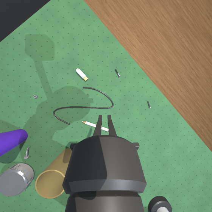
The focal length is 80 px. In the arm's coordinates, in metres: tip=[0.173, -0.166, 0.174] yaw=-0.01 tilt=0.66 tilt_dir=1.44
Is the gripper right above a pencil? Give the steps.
Pencil: at (94, 125)
Where the gripper would land if it went straight down: (102, 110)
Gap right in the picture ~ -0.028 m
Gap up in the picture ~ -0.053 m
Picture right, in the arm's axes = (cos(yaw), sin(yaw)) = (cos(-0.01), sin(-0.01)) = (1.000, -0.010)
Picture up, in the arm's axes = (-sin(yaw), cos(yaw)) = (0.010, 1.000)
Move = gap right * picture right + gap up * picture up = -0.028 * (1.000, -0.010) + (-0.053) * (0.010, 1.000) = (-0.029, -0.053) m
New position = tip + move = (0.173, -0.166) + (-0.029, -0.053) = (0.144, -0.219) m
Distance to move = sqrt((-0.029)**2 + (-0.053)**2) = 0.060 m
Lined up (within 0.02 m)? 0.060 >= 0.02, so no
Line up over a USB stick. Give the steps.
USB stick: at (81, 74)
Where the gripper would land if it went straight down: (102, 110)
Gap right in the picture ~ -0.069 m
Gap up in the picture ~ 0.128 m
Picture right, in the arm's axes = (cos(yaw), sin(yaw)) = (cos(-0.01), sin(-0.01)) = (1.000, -0.010)
Picture up, in the arm's axes = (-sin(yaw), cos(yaw)) = (0.010, 1.000)
Move = gap right * picture right + gap up * picture up = -0.069 * (1.000, -0.010) + 0.128 * (0.010, 1.000) = (-0.068, 0.129) m
New position = tip + move = (0.173, -0.166) + (-0.068, 0.129) = (0.105, -0.037) m
Distance to move = sqrt((-0.068)**2 + 0.129**2) = 0.146 m
Lined up before moving (within 0.02 m)? 0.146 >= 0.02, so no
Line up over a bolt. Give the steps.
Bolt: at (118, 74)
Where the gripper would land if it went straight down: (102, 110)
Gap right in the picture ~ 0.064 m
Gap up in the picture ~ 0.131 m
Picture right, in the arm's axes = (cos(yaw), sin(yaw)) = (cos(-0.01), sin(-0.01)) = (1.000, -0.010)
Picture up, in the arm's axes = (-sin(yaw), cos(yaw)) = (0.010, 1.000)
Move = gap right * picture right + gap up * picture up = 0.064 * (1.000, -0.010) + 0.131 * (0.010, 1.000) = (0.065, 0.130) m
New position = tip + move = (0.173, -0.166) + (0.065, 0.130) = (0.238, -0.036) m
Distance to move = sqrt(0.065**2 + 0.130**2) = 0.145 m
Lined up before moving (within 0.02 m)? 0.145 >= 0.02, so no
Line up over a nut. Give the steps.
Nut: at (36, 96)
Where the gripper would land if it went straight down: (102, 110)
Gap right in the picture ~ -0.222 m
Gap up in the picture ~ 0.053 m
Picture right, in the arm's axes = (cos(yaw), sin(yaw)) = (cos(-0.01), sin(-0.01)) = (1.000, -0.010)
Picture up, in the arm's axes = (-sin(yaw), cos(yaw)) = (0.010, 1.000)
Move = gap right * picture right + gap up * picture up = -0.222 * (1.000, -0.010) + 0.053 * (0.010, 1.000) = (-0.221, 0.055) m
New position = tip + move = (0.173, -0.166) + (-0.221, 0.055) = (-0.048, -0.111) m
Distance to move = sqrt((-0.221)**2 + 0.055**2) = 0.228 m
Lined up before moving (within 0.02 m)? 0.228 >= 0.02, so no
